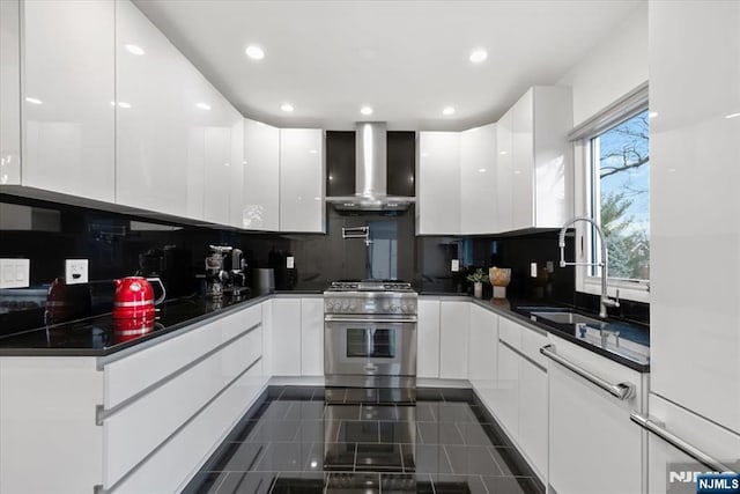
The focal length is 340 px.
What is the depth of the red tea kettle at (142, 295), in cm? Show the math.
Edges: (113, 296), (166, 296)
Physical size ~ 25.4 cm
Size in pixels = 166 - 113 = 53 px
Depth = focal length * physical size / size in pixels = 340 * 25.4 / 53 = 162.9 cm
